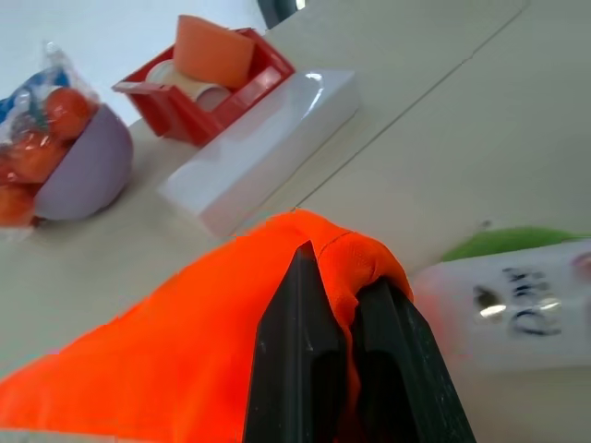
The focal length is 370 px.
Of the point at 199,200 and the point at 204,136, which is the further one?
the point at 204,136

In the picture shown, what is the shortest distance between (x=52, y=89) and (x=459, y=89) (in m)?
0.348

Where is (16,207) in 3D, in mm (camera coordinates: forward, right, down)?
(319, -245, -15)

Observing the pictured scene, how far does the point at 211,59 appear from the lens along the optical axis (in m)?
0.390

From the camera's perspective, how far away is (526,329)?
0.111 metres

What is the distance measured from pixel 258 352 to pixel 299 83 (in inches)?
13.10

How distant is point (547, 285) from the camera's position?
0.110 m

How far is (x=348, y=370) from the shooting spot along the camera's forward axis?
64 mm

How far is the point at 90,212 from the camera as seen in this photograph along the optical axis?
37.9cm

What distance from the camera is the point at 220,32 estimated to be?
0.381 metres

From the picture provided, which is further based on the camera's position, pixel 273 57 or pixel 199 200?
pixel 273 57

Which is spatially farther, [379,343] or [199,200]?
[199,200]

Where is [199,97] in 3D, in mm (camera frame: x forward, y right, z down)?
(378, -99, -132)

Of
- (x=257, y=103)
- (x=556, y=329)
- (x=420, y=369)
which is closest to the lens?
(x=420, y=369)

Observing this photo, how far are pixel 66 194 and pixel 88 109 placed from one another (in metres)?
0.083

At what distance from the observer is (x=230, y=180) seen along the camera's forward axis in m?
0.285

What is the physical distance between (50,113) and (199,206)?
16.7cm

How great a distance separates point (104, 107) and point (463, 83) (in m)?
0.342

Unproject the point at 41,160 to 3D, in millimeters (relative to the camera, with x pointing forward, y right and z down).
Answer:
(316, -221, -56)

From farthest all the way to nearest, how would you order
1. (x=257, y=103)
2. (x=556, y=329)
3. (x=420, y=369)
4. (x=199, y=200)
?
(x=257, y=103) > (x=199, y=200) > (x=556, y=329) > (x=420, y=369)

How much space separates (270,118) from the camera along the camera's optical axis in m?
0.331

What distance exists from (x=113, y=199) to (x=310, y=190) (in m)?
0.245

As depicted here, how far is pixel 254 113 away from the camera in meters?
0.350
